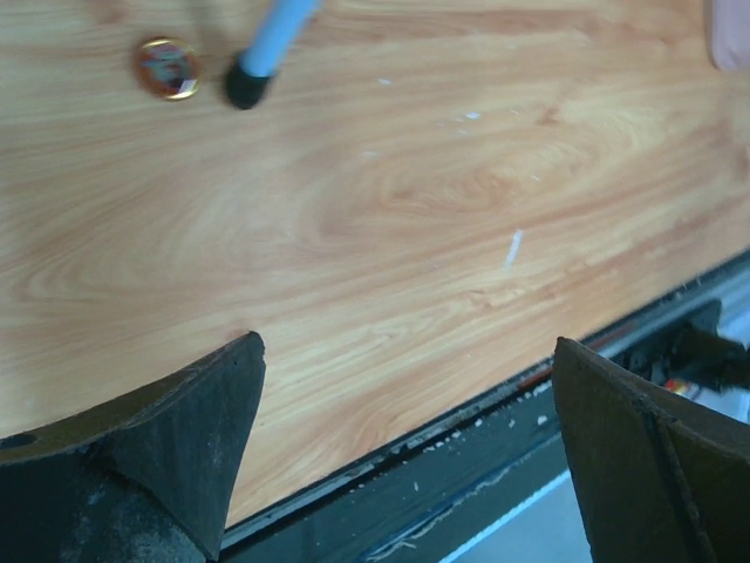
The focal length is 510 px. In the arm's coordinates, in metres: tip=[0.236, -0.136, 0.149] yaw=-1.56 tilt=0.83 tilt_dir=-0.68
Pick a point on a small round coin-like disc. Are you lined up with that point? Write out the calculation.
Small round coin-like disc: pixel (168, 65)
Spot straight below the gripper: (247, 254)
Error right in the image ≈ -0.031 m
Error up in the image ≈ 0.087 m
Image right, in the arm's axes = (cos(yaw), sin(yaw)) = (cos(-1.56), sin(-1.56)) = (0.011, -1.000)
Image up, in the arm's axes = (-sin(yaw), cos(yaw)) = (1.000, 0.011)
Move = error right × image right + error up × image up = -0.031 × (0.011, -1.000) + 0.087 × (1.000, 0.011) = (0.087, 0.032) m
New position = tip + move = (0.236, -0.136) + (0.087, 0.032) = (0.323, -0.104) m
Length of the move = √(0.087² + 0.032²) = 0.093 m
Lined up (within 0.02 m)? 0.093 ≥ 0.02, so no
